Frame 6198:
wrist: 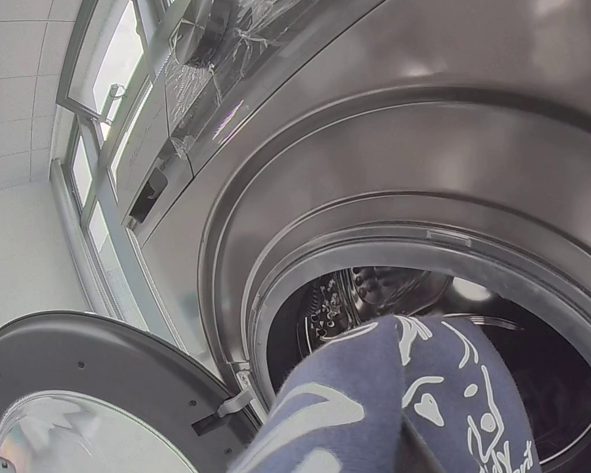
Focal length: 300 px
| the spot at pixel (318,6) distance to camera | 13.1 cm |
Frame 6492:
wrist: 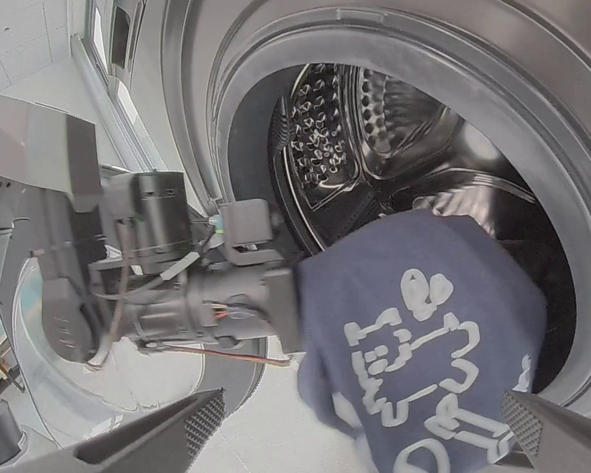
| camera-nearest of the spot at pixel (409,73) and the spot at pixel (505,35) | The spot at pixel (505,35) |
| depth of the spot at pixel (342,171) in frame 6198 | 16.1 cm |
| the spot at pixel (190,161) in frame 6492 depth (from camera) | 31.8 cm |
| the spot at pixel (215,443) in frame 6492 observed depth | 71.1 cm |
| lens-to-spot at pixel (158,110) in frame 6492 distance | 30.8 cm |
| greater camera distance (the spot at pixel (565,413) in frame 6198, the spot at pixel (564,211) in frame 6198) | The spot at pixel (565,413) in frame 6198 |
